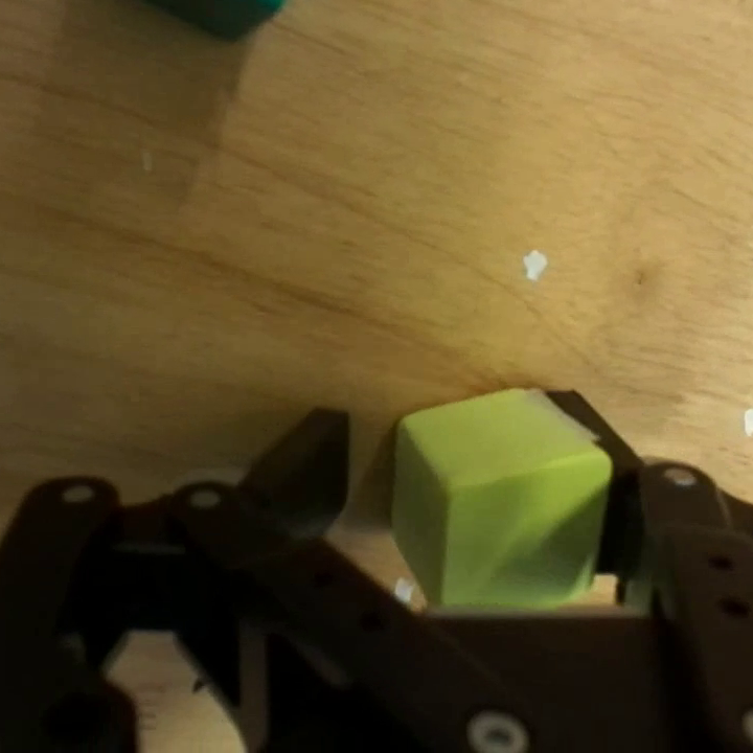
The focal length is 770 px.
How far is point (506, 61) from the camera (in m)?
0.152
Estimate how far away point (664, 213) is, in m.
0.169
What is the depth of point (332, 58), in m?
0.145
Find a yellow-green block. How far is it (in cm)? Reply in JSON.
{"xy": [504, 506], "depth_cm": 14.1}
